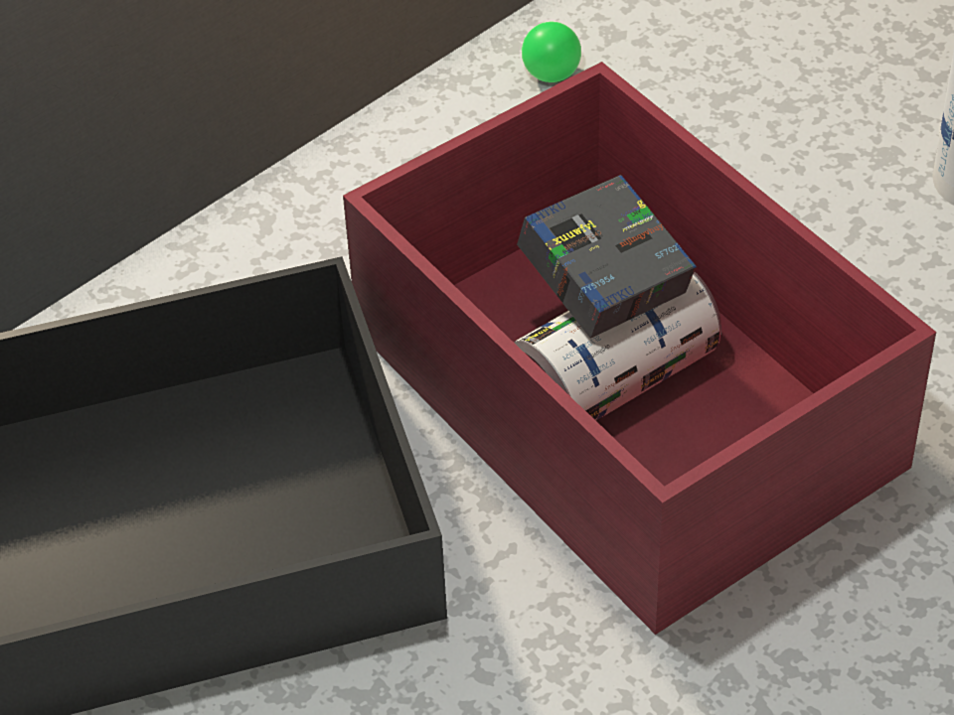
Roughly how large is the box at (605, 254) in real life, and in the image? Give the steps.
True size: about 8.3 cm
Endpoints: (564, 201), (649, 310)
Apparent size = sqrt((649 - 564)^2 + (310 - 201)^2) = 138 px
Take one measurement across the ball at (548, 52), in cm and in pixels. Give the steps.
True size: about 4.1 cm
Endpoints: (522, 52), (580, 52)
Apparent size = 580 - 522 = 58 px
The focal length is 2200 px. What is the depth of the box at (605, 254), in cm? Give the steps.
Depth = focal length * true size / apparent size = 2200 * 8.3 / 138 = 132.3 cm
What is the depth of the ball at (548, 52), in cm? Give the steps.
Depth = focal length * true size / apparent size = 2200 * 4.1 / 58 = 155.5 cm
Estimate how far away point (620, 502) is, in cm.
120.4
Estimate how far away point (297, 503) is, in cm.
131.7
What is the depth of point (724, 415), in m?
1.354
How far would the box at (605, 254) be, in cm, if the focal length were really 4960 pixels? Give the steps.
Depth = focal length * true size / apparent size = 4960 * 8.3 / 138 = 298.3 cm
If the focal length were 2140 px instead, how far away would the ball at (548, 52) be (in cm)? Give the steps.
Depth = focal length * true size / apparent size = 2140 * 4.1 / 58 = 151.3 cm
